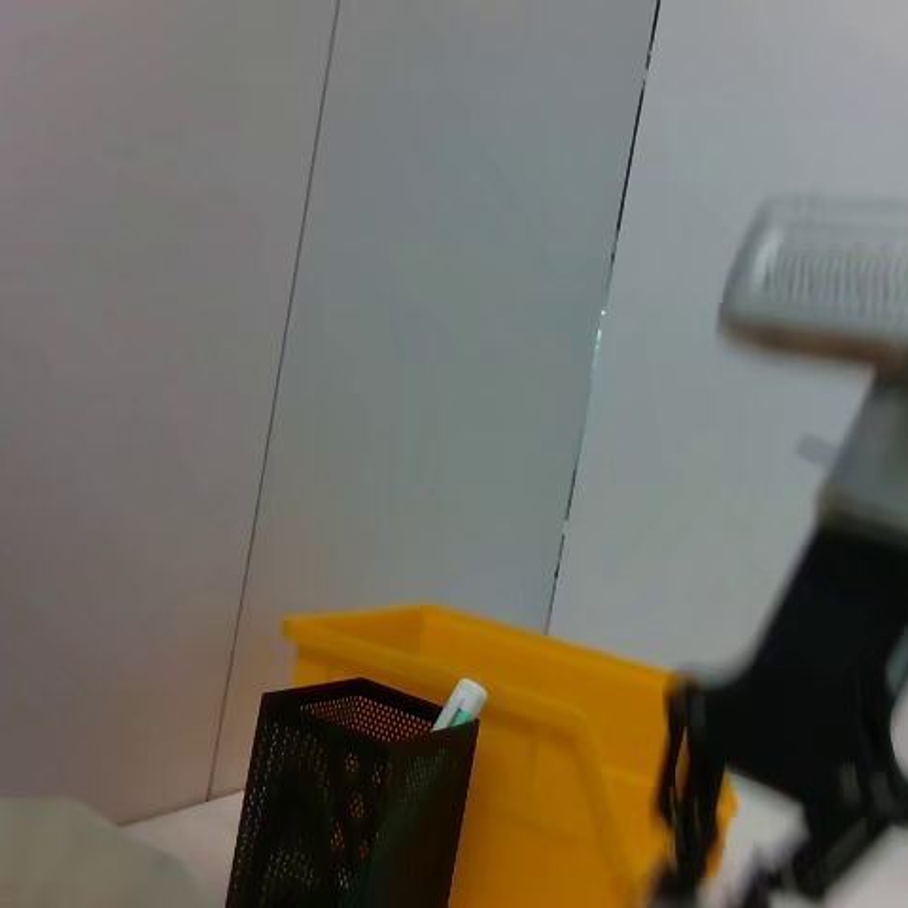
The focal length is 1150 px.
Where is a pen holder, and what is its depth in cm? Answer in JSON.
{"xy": [356, 793], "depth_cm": 46.7}
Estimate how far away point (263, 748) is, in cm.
49.3
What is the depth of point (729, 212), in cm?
96.4
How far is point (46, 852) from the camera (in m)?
0.460
